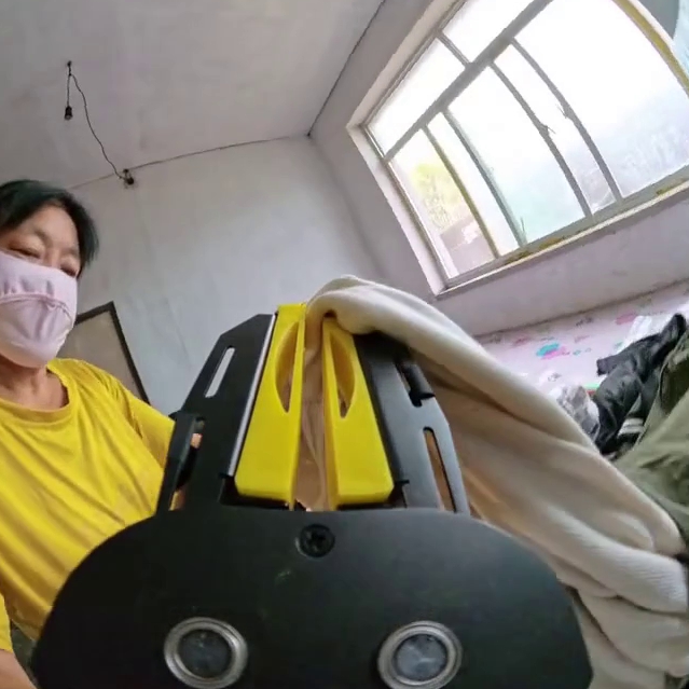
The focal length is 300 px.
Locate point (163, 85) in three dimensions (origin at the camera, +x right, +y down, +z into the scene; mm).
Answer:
(-1174, -1700, 1282)

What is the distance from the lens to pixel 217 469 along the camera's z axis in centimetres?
6.2

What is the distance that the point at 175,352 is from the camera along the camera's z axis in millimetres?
2207

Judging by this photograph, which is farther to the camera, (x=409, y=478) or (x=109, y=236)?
(x=109, y=236)

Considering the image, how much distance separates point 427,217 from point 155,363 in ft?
8.32

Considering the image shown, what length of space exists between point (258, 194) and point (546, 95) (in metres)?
2.38

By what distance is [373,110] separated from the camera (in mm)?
2057

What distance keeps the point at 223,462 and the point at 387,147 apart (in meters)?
2.79

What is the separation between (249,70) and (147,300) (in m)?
1.97

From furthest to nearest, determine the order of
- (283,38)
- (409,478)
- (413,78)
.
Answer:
(413,78)
(283,38)
(409,478)

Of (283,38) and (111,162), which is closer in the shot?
(283,38)

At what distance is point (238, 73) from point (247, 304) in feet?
6.04

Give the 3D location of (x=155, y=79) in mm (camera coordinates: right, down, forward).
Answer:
(-1182, -1683, 1193)

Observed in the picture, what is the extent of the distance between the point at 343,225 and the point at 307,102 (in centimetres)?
122.3

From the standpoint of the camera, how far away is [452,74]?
56.33 inches

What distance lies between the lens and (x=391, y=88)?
1786 millimetres

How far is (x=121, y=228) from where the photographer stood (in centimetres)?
197.4

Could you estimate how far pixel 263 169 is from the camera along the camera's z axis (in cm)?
247.4

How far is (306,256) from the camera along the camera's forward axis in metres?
2.65

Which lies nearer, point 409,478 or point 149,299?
point 409,478

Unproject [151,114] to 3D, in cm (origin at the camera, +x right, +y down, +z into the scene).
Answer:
(-138.1, -164.7, 148.1)

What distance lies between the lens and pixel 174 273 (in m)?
2.19

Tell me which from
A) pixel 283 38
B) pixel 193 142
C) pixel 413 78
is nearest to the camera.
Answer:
pixel 283 38
